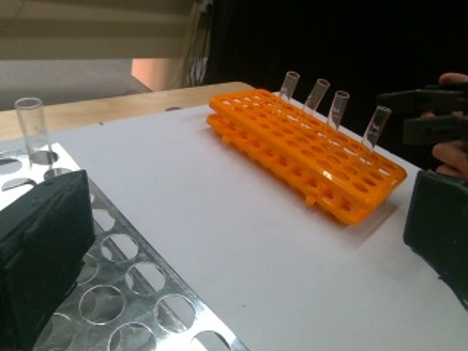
Is the test tube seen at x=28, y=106 too wide to fit in the gripper, which opens to 1.3 inches? Write 1 for yes and 0 for no. 0
If someone slid the test tube over to the orange rack seen at x=345, y=182, would it travel up or down in the frame? Down.
Which way, left or right, should the test tube be dragged across the image to reach the orange rack seen at x=345, y=182? Right.
Okay, so there's the orange rack seen at x=345, y=182. Is the test tube closer to the camera than that, or farther? Closer.
